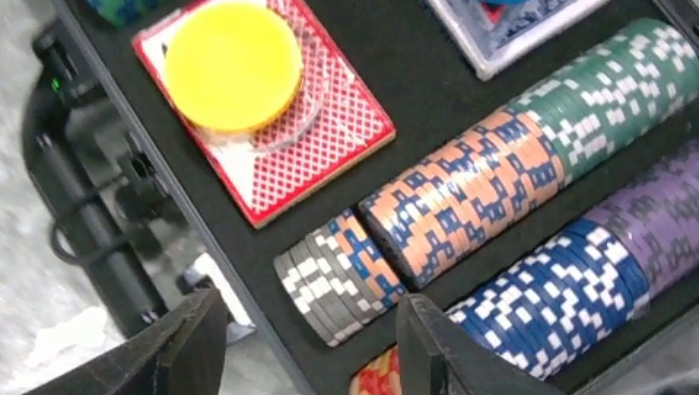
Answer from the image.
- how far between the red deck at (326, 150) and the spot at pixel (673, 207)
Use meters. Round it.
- It comes to 0.13m.
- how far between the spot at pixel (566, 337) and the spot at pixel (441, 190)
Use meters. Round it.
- It comes to 0.07m.
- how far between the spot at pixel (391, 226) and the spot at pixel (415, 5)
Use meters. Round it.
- It comes to 0.10m.
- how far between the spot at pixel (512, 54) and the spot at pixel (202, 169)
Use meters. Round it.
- It comes to 0.13m.
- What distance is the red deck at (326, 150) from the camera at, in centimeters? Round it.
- That's 24cm.
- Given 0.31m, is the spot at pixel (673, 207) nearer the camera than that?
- Yes.
